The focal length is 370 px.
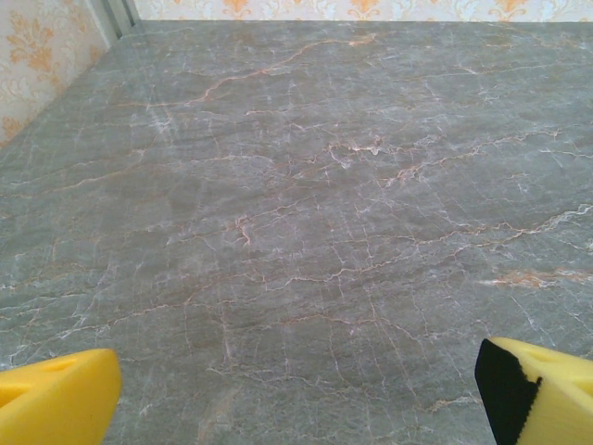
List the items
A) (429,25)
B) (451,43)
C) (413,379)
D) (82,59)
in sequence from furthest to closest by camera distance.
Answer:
(82,59)
(429,25)
(451,43)
(413,379)

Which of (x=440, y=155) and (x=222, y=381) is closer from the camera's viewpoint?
(x=222, y=381)

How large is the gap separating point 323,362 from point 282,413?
0.029 m

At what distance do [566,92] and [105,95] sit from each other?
39.3 centimetres

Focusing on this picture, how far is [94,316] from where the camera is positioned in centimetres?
19.1

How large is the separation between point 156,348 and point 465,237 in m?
0.174

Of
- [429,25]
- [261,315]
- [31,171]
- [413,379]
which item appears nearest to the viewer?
[413,379]

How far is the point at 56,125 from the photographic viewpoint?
31.1 centimetres

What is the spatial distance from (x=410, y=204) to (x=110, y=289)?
181 mm

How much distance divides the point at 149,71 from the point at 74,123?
9.3cm

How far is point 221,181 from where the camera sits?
0.249 meters

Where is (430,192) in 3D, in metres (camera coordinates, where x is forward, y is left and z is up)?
(0.228, -0.087, 0.019)

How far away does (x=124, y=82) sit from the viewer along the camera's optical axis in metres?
0.350

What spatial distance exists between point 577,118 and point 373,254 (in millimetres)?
196

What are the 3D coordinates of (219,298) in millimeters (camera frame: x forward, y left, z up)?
(192, 38, -40)

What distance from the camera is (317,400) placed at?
0.514 ft

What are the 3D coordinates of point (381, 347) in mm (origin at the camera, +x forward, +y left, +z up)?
(169, -42, -58)

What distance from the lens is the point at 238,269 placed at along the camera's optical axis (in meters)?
0.203

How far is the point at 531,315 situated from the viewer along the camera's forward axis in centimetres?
17.3

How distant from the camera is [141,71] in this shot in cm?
36.0

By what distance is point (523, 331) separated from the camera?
16.8cm

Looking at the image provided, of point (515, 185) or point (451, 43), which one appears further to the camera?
point (451, 43)

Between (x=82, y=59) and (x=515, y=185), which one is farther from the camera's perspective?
(x=82, y=59)
